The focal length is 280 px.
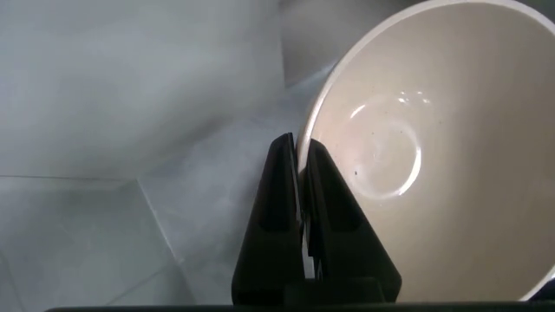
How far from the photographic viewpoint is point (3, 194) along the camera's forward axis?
1.203ft

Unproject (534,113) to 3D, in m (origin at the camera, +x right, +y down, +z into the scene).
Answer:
(0.121, -0.022, 0.131)

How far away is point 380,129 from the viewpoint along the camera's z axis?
16.5cm

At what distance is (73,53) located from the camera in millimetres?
233

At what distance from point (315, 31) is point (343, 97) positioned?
1.852 ft

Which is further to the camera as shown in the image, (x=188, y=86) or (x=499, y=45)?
(x=188, y=86)

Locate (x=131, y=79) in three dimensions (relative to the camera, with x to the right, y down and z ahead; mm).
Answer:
(-159, -89, 307)

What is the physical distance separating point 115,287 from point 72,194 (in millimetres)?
177

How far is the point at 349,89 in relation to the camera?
14.4 centimetres

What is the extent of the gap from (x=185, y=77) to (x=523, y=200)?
0.352 m

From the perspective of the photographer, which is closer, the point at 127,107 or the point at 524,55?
the point at 524,55

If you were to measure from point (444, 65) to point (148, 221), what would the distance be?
0.688 m

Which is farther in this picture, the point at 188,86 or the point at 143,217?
the point at 143,217

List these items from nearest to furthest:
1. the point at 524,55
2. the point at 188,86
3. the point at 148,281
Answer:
the point at 524,55 → the point at 188,86 → the point at 148,281

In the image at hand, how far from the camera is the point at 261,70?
0.464m

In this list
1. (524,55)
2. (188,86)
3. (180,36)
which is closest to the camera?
(524,55)

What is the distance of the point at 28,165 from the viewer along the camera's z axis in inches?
14.03

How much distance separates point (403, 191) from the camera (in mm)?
171

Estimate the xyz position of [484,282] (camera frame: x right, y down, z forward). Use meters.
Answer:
(0.098, 0.057, 0.131)

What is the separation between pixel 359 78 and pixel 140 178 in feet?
2.259

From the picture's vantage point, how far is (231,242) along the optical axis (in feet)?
2.333

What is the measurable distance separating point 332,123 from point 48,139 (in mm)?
349

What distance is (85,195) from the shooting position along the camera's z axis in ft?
1.694
